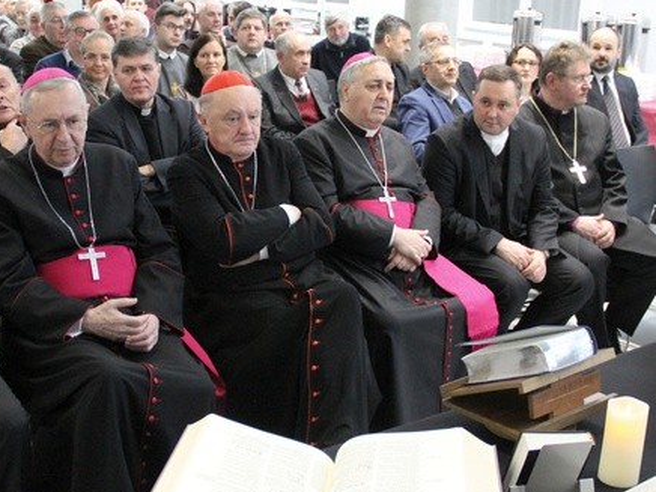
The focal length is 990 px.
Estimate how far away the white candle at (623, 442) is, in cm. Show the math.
Edge pixels: (629, 396), (617, 488)
True size ≈ 19.1 cm
Size in the image = √((629 − 617)² + (488 − 396)²) = 93 px
Depth = focal length × true size / size in the image = 990 × 19.1 / 93 = 203.3 cm
